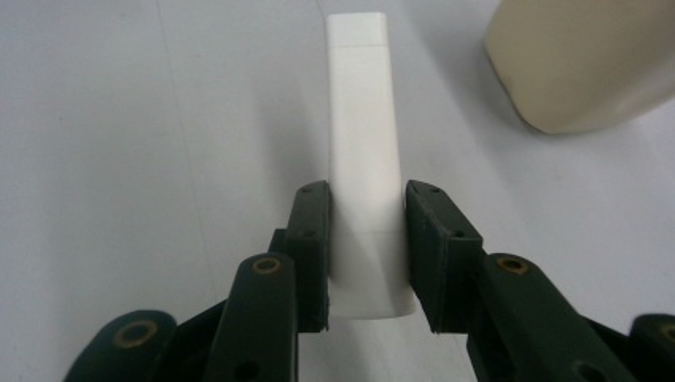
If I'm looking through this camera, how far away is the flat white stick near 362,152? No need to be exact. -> Maybe 9 cm.
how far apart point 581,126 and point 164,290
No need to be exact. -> Best guess: 21 cm.
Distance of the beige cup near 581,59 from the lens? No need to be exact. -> Close to 14 cm.
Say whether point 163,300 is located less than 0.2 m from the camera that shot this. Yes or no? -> yes
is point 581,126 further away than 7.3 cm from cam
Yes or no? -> yes
